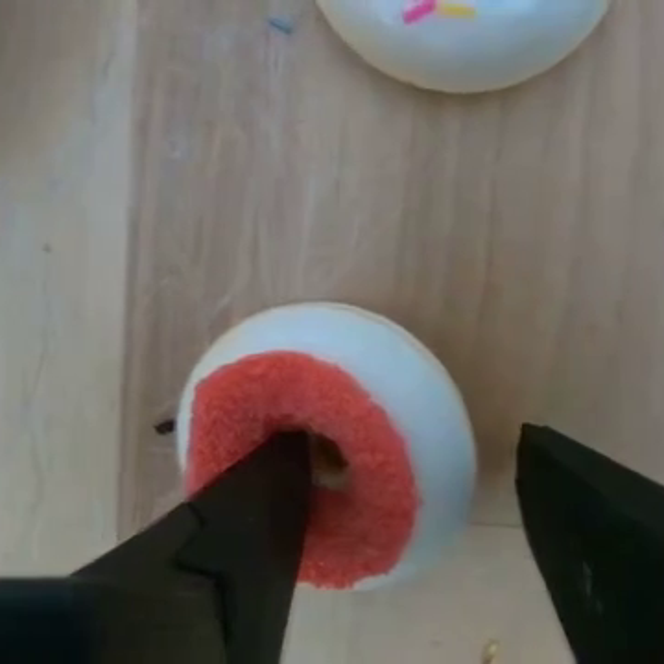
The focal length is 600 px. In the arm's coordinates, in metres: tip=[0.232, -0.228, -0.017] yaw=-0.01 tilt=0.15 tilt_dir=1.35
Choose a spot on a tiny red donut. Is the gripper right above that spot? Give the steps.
Tiny red donut: at (329, 443)
Spot straight below the gripper: (405, 442)
Offset right in the image ≈ -0.013 m
Offset up in the image ≈ 0.006 m
Image right, in the arm's axes = (cos(yaw), sin(yaw)) = (cos(-0.01), sin(-0.01)) = (1.000, -0.010)
Image up, in the arm's axes = (-sin(yaw), cos(yaw)) = (0.010, 1.000)
Move = offset right × image right + offset up × image up = -0.013 × (1.000, -0.010) + 0.006 × (0.010, 1.000) = (-0.013, 0.006) m
Target = tip + move = (0.232, -0.228) + (-0.013, 0.006) = (0.219, -0.222) m
Distance to move = √((-0.013)² + 0.006²) = 0.014 m
Lined up (within 0.02 m)? 0.014 < 0.02, so yes
